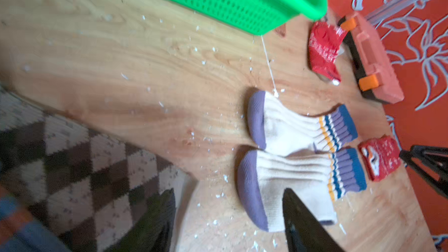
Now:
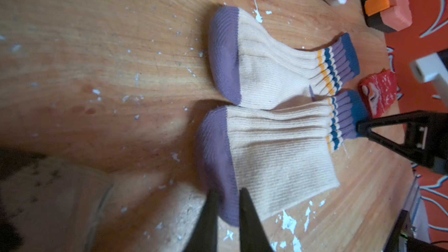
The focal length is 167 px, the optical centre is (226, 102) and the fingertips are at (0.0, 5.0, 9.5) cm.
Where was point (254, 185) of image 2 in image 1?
[275, 205]
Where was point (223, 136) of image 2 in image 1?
[254, 169]
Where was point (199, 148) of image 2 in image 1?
[241, 174]
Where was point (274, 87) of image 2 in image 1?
[287, 141]
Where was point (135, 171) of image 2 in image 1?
[206, 182]
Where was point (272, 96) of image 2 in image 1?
[286, 147]
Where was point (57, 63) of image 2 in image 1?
[179, 117]
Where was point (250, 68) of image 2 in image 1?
[271, 127]
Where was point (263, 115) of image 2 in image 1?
[280, 160]
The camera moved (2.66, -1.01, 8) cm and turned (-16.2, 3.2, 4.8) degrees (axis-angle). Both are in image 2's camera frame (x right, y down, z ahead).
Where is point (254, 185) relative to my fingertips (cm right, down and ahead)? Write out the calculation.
Same point in image 1: (275, 205)
Lens distortion: small, but non-square pixels can throw off triangulation
Depth by eye ≈ 11.6 cm
Right of the camera ≈ 2.0 cm
Down from the camera ≈ 5.4 cm
Offset = (right, down, depth) - fingertips = (2.0, 5.4, 11.6) - (0.0, 5.0, 9.5) = (2.0, 0.4, 2.1) cm
Between the fingers? no
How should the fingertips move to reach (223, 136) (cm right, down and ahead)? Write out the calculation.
Same point in image 1: (254, 169)
Lens distortion: small
Without the rotation = (254, 169) rotated by (16.2, -3.2, -4.8) degrees = (246, 116)
Shift in x = 246 - 223 = 23 px
Pixels from centre = 246 - 226 = 20 px
Depth = (focal length × move right - pixels from centre × move ahead) / shift = (167 × 2.66 - 20 × 8) / 23 = (444.22 - 160) / 23 = 284.22 / 23 = 12.4 cm
Right of the camera ≈ -0.2 cm
Down from the camera ≈ 2.3 cm
Offset = (right, down, depth) - fingertips = (-0.2, 2.3, 12.4) - (0.0, 5.0, 9.5) = (-0.2, -2.7, 2.9) cm
Between the fingers? no
